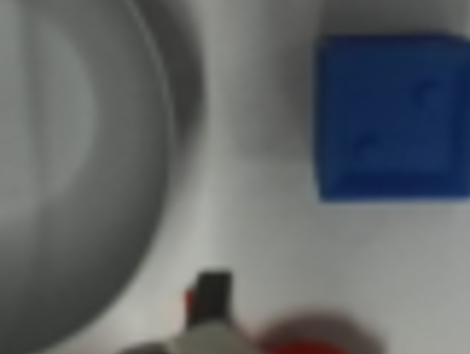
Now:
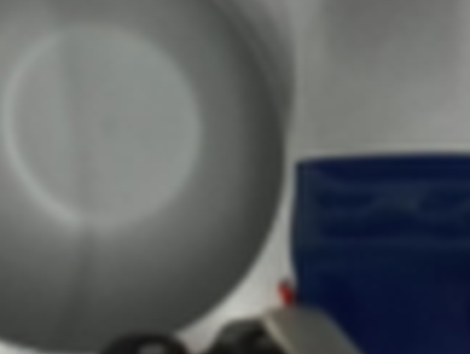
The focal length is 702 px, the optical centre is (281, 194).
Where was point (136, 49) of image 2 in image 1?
[19, 20]
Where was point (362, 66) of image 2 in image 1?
[279, 51]
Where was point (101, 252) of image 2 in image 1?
out of view
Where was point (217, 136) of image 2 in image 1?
[112, 123]
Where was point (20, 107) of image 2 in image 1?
out of view
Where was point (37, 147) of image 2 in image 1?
out of view
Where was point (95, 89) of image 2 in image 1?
out of view
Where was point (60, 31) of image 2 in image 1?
out of view
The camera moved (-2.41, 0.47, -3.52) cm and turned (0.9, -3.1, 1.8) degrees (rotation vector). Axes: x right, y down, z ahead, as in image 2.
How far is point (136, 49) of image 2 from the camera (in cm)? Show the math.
Same point in image 1: (19, 20)
Lens distortion: small
With the camera's turn undone = (19, 20) rotated by (-0.9, 3.1, -1.8) degrees = (57, 42)
Disparity in x = 57 - 136 = -79 px
Pixels from centre = 57 - 281 = -224 px
Depth = (focal length * move right - pixels from centre * move ahead) / disparity = (702 * (-2.41) - (-224) * (-3.52)) / (-79) = (-1691.82 - 788.48) / (-79) = -2480.3 / (-79) = 31.4 cm
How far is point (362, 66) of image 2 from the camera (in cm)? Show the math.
Same point in image 1: (279, 51)
Lens distortion: small
With the camera's turn undone = (279, 51) rotated by (-0.9, 3.1, -1.8) degrees = (313, 62)
Disparity in x = 313 - 362 = -49 px
Pixels from centre = 313 - 281 = 32 px
Depth = (focal length * move right - pixels from centre * move ahead) / disparity = (702 * (-2.41) - 32 * (-3.52)) / (-49) = (-1691.82 - (-112.64)) / (-49) = -1579.18 / (-49) = 32.2 cm
